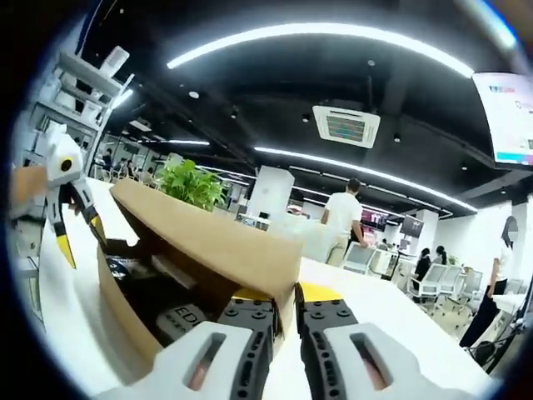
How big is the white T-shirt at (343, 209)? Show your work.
Actual size ≈ 56.7 cm
Endpoints: (343, 192), (343, 235)
Size in the image = 235 - 192 = 43 px
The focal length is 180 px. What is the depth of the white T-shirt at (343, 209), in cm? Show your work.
Distance = focal length · actual size / size in the image = 180 · 56.7 / 43 = 237.3 cm
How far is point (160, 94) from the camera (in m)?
2.598
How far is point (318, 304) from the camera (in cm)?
7.4
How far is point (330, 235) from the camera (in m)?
1.143
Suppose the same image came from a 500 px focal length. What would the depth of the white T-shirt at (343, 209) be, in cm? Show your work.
Distance = focal length · actual size / size in the image = 500 · 56.7 / 43 = 659.3 cm
